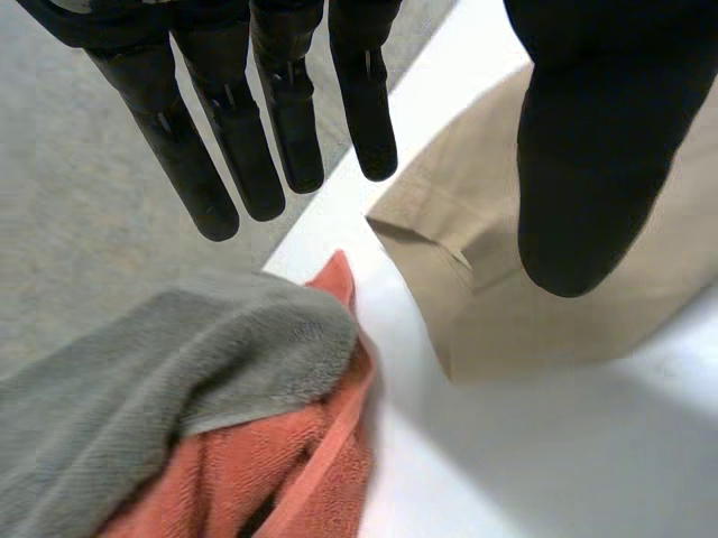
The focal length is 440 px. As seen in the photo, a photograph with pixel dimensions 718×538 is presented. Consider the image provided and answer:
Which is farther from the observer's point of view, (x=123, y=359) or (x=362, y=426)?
(x=123, y=359)

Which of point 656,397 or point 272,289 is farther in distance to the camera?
point 272,289

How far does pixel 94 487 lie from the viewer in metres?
0.189

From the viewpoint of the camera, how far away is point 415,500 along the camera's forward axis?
8.19 inches

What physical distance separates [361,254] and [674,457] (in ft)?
0.931

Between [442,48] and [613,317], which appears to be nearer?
[613,317]

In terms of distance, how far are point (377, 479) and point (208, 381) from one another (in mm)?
102

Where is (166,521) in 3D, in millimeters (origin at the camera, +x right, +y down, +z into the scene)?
(-84, 108, 190)

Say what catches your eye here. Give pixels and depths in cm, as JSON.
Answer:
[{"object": "orange towel", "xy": [293, 472], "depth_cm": 21.7}]

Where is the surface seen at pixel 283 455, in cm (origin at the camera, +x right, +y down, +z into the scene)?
(-3.7, 8.8, 21.0)

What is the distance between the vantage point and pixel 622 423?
0.162 m

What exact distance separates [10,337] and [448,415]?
0.540 meters

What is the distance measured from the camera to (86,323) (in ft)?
1.784

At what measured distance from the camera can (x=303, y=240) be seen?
55.1 centimetres

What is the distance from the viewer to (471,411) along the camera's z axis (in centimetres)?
21.4

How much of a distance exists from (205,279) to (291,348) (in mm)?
163

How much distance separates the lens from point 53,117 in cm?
48.8

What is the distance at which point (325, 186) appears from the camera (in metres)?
0.618
